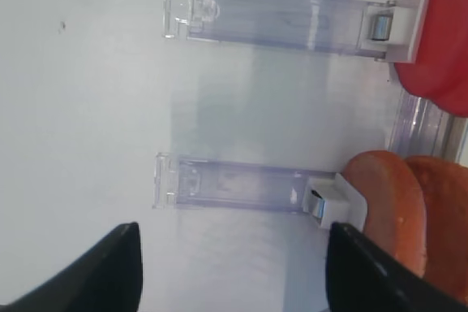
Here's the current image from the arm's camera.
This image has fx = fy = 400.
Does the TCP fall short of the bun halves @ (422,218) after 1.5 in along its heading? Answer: yes
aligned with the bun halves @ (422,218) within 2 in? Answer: no
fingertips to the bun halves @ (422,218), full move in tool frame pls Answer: right: 3.7 in, down: 1.4 in, forward: 2.7 in
